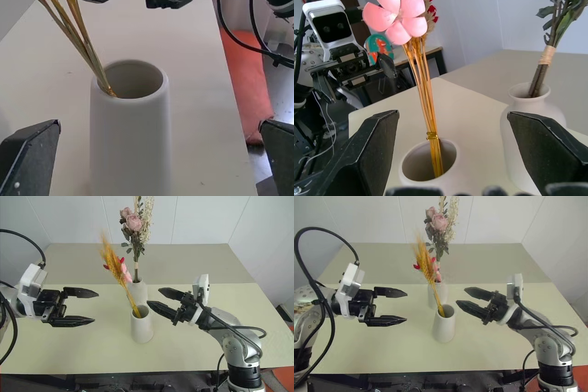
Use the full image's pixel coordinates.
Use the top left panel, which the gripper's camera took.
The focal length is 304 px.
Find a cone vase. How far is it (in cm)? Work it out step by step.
Location: (130, 146)
Opposite edges: (89, 141), (170, 141)
Apparent size = 170 − 89 = 81 px
Actual size ≈ 6.4 cm
Distance from the camera = focal length × actual size / apparent size = 304 × 6.4 / 81 = 24.0 cm
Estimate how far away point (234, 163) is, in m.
0.329
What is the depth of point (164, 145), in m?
0.241
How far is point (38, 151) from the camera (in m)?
0.081
